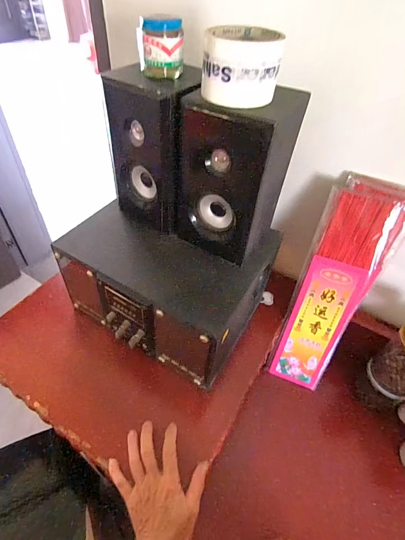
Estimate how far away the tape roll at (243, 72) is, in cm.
35.2
